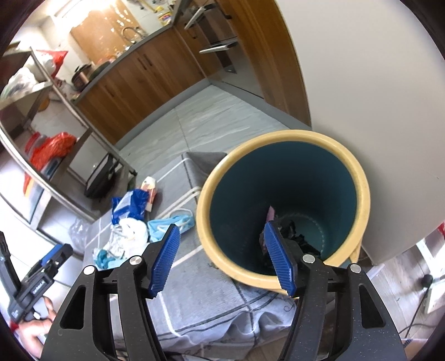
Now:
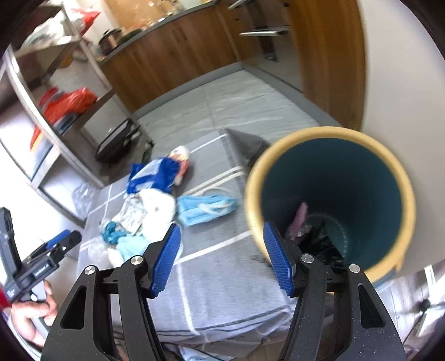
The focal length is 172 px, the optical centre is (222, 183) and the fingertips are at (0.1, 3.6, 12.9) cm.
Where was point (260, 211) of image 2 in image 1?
[208, 225]
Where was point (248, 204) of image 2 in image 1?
[198, 220]
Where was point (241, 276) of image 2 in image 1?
[202, 281]
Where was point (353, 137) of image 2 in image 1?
[300, 137]
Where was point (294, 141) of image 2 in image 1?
[240, 153]
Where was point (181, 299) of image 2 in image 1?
[161, 306]
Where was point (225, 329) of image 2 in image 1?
[198, 329]
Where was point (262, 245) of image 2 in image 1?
[214, 253]
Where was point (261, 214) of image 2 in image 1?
[209, 227]
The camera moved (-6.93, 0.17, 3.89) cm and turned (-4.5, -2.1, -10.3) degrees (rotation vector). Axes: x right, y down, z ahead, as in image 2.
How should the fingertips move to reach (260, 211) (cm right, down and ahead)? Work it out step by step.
Same point in image 1: (208, 225)
Lens distortion: small
With the camera's turn undone = (208, 225) rotated by (4.5, 2.1, 10.3) degrees = (209, 208)
Parallax in x = 209 - 260 = -51 px
Pixels from centre = 209 - 222 = -13 px
Depth = (focal length × move right - pixels from centre × move ahead) / parallax = (172 × (-6.93) - (-13) × 3.89) / (-51) = (-1191.96 - (-50.57)) / (-51) = -1141.39 / (-51) = 22.4 cm
Right of the camera = (x - centre x) × depth / focal length = (260 - 222) × 22.4 / 172 = 4.9 cm
Down from the camera = (y - centre y) × depth / focal length = (211 - 183) × 22.4 / 172 = 3.6 cm
From the fingertips = (right, down, depth) - fingertips = (4.9, 3.6, 22.4) - (0.1, 3.6, 12.9) = (4.8, 0.0, 9.5) cm
Between the fingers? no
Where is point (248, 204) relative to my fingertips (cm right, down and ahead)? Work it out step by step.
Same point in image 1: (198, 220)
Lens distortion: small
With the camera's turn undone = (198, 220) rotated by (4.5, 2.1, 10.3) degrees = (200, 202)
Parallax in x = 200 - 248 = -48 px
Pixels from centre = 200 - 222 = -22 px
Depth = (focal length × move right - pixels from centre × move ahead) / parallax = (172 × (-6.93) - (-22) × 3.89) / (-48) = (-1191.96 - (-85.58)) / (-48) = -1106.38 / (-48) = 23.0 cm
Right of the camera = (x - centre x) × depth / focal length = (248 - 222) × 23.0 / 172 = 3.5 cm
Down from the camera = (y - centre y) × depth / focal length = (204 - 183) × 23.0 / 172 = 2.8 cm
From the fingertips = (right, down, depth) - fingertips = (3.5, 2.8, 23.0) - (0.1, 3.6, 12.9) = (3.4, -0.8, 10.1) cm
Between the fingers? no
